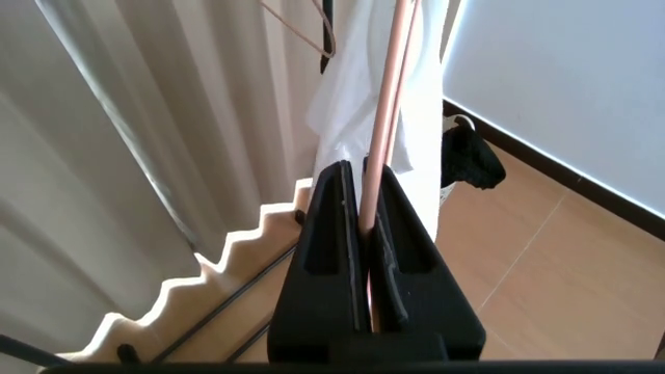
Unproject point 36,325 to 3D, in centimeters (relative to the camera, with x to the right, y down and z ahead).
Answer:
(-79.2, 37.6, 90.8)

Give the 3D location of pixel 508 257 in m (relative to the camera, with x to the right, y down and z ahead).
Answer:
(0.698, 0.275, 1.324)

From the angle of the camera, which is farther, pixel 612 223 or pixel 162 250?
pixel 612 223

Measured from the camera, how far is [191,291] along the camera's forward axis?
4.068ft

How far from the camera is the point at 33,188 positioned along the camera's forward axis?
0.689 meters

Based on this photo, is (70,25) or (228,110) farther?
(228,110)

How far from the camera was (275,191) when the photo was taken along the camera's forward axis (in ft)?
4.497

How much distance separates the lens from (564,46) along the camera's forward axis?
4.172ft

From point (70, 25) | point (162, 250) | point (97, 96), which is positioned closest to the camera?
point (70, 25)

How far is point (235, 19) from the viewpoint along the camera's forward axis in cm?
80.8

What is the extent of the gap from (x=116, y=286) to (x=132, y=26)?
0.726 m

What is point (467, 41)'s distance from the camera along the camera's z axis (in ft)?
5.073

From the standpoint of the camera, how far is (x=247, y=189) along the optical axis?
47.47 inches

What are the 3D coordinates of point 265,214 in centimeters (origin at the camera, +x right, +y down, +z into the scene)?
(-27.6, 11.8, 145.2)

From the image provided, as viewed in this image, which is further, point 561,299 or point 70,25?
point 561,299

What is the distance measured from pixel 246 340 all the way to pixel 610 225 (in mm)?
1525

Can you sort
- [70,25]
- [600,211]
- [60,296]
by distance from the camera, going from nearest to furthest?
[70,25]
[60,296]
[600,211]

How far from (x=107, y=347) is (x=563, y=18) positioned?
1.961 m

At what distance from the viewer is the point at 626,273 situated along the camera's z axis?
4.200 feet

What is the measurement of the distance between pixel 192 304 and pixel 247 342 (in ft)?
0.828

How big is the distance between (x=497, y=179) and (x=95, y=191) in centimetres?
117.6

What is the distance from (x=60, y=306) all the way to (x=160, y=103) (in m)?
0.649

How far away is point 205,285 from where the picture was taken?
125.5 centimetres
